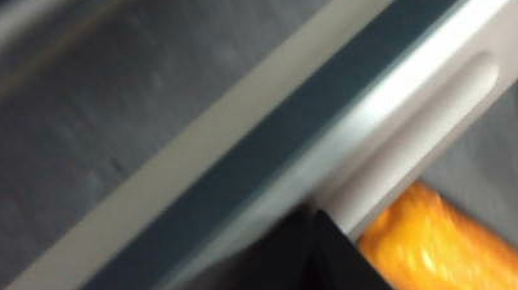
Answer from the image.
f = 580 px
Exercise: find the lateral displacement from the fingertips to the handle at (x=429, y=123). [centimetres] Round it. Answer in a sentence.

Measured left/right from the fingertips, the handle at (x=429, y=123) sits 3 cm right.

how far is the handle at (x=429, y=123) in front of gripper along the direction its pointing
[centimetres] Round it. Answer in a sentence.

Counting only the direction the gripper points, the handle at (x=429, y=123) is ahead of the jaw tips by 2 cm.

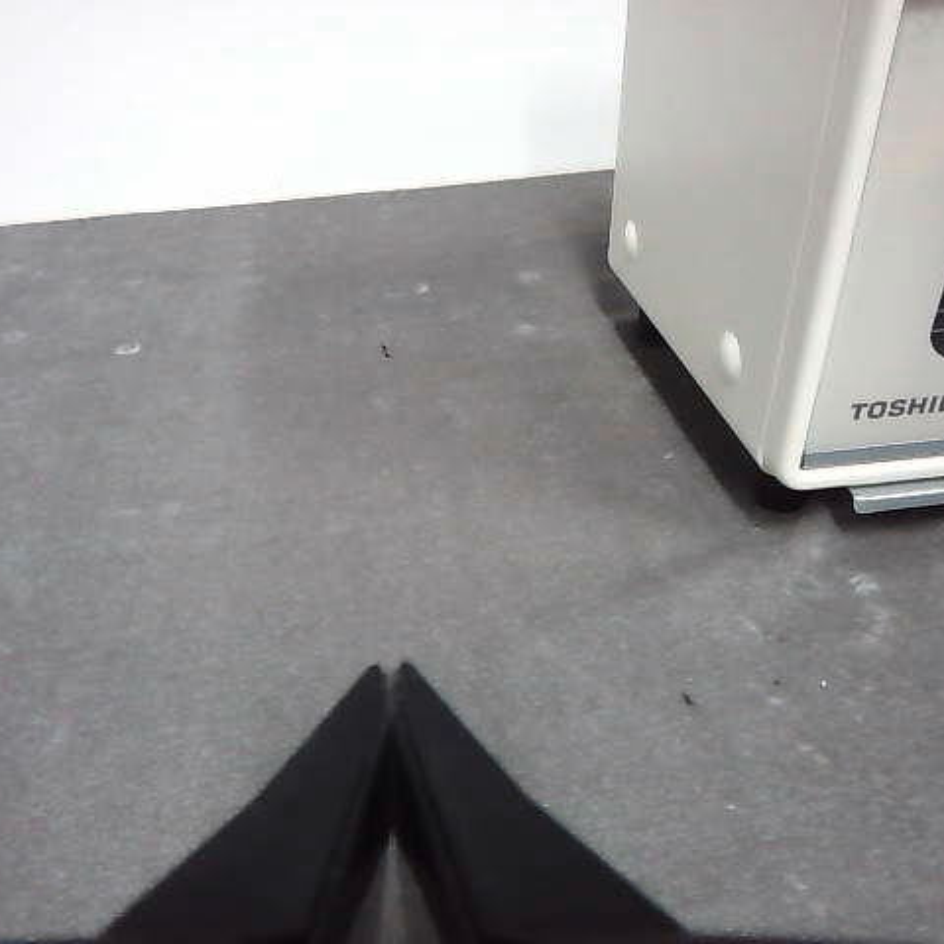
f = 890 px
Exercise: find the lateral displacement from the fingertips to the oven at (x=811, y=236). [centimetres] Round it. Answer in a sentence.

Measured left/right from the fingertips, the oven at (x=811, y=236) sits 12 cm right.

how far is the oven at (x=811, y=236) in front of gripper along the direction its pointing
[centimetres] Round it. Answer in a sentence.

Counting only the direction the gripper points, the oven at (x=811, y=236) is ahead of the jaw tips by 17 cm.

